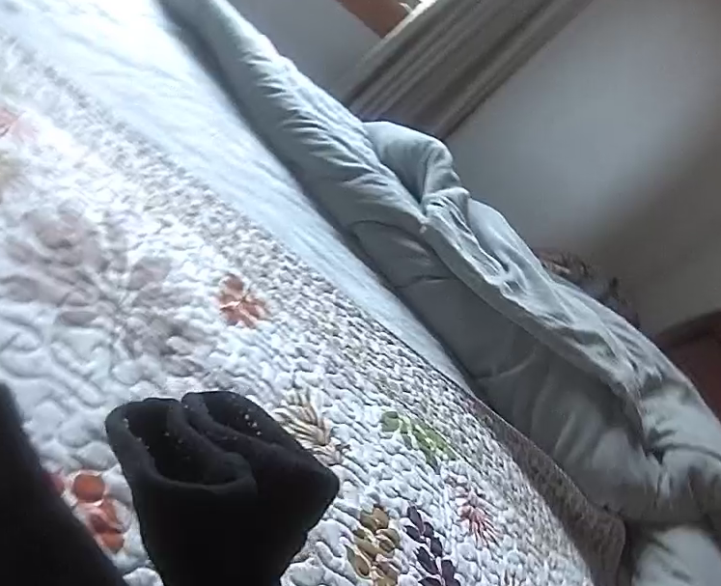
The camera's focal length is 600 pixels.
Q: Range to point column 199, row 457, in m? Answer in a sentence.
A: From the lens, point column 199, row 457 is about 0.093 metres away.
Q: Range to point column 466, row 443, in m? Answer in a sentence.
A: The camera sees point column 466, row 443 at a depth of 0.699 metres.
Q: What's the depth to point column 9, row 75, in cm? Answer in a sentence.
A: The distance from the camera to point column 9, row 75 is 54.7 centimetres.
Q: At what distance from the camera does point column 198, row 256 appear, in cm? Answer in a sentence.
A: Relative to the camera, point column 198, row 256 sits at a depth of 54.7 centimetres.
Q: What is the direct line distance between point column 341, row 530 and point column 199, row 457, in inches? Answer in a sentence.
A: Taking depth into account, point column 341, row 530 and point column 199, row 457 are 12.9 inches apart.
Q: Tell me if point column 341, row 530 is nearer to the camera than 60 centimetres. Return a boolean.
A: true
